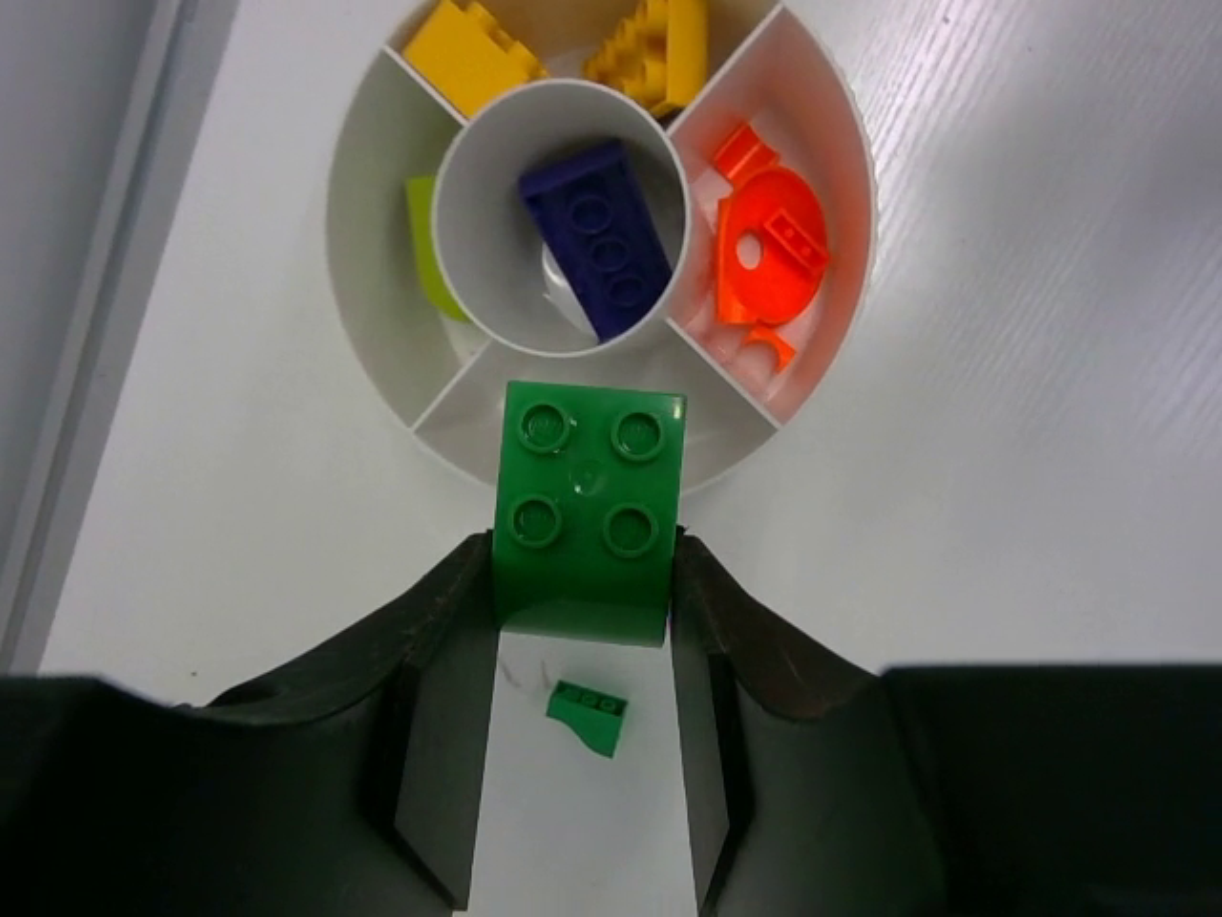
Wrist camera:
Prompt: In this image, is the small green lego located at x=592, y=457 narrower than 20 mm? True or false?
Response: False

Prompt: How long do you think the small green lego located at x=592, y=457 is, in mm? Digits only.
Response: 45

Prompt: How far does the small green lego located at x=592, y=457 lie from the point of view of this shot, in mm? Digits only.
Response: 129

